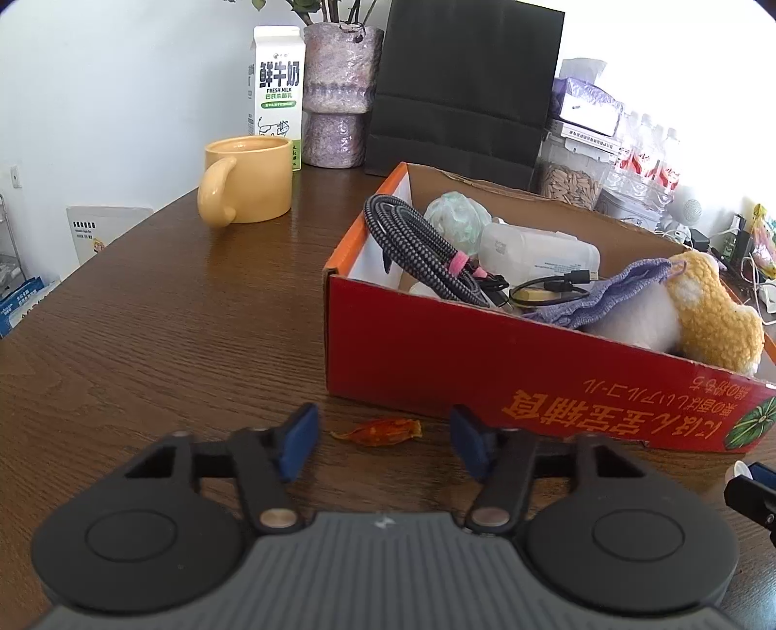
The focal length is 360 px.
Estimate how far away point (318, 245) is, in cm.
31.4
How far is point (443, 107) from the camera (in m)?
0.46
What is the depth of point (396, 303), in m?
0.14
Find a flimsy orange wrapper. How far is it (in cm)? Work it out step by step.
Location: (381, 430)
Edges: (330, 436), (421, 428)
Span in the image = √((421 - 330)² + (436 - 428)²) = 91 px
Real span ≈ 4.2 cm
Depth = focal length × real span / span in the image = 360 × 4.2 / 91 = 16.6 cm
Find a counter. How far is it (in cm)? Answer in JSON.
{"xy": [170, 315], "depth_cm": 21.6}
